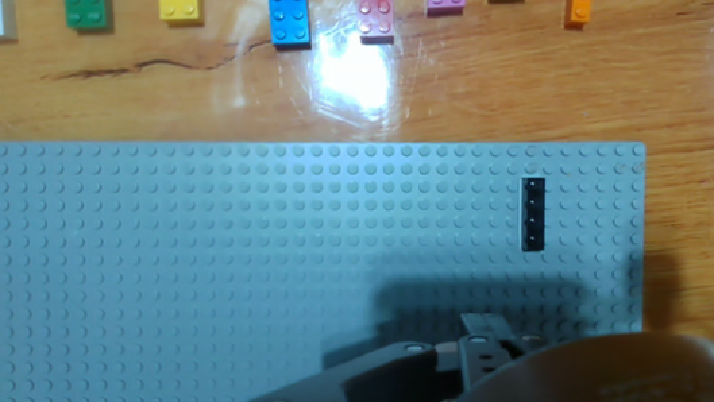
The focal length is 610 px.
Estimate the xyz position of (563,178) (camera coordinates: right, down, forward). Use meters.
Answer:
(0.093, -0.010, 0.272)

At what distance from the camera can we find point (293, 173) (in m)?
0.274

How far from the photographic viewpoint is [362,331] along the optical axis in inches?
10.88

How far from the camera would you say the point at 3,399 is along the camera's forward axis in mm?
279

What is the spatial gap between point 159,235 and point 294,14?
0.372ft

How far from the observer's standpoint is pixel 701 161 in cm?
27.4

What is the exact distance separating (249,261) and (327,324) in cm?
4.5

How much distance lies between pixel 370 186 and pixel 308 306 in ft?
0.201

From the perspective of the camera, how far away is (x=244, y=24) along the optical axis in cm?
27.3

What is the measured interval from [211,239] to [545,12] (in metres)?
0.181

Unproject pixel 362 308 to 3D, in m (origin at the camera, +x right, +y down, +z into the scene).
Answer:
(0.002, 0.049, 0.276)

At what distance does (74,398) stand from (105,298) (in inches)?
1.90

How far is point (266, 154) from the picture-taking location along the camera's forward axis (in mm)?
274

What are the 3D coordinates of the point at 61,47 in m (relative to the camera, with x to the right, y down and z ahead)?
(-0.129, -0.067, 0.274)

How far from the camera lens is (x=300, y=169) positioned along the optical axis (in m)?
0.274

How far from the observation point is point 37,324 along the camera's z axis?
28.1cm

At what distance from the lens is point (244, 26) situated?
0.273 m

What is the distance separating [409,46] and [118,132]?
0.135m
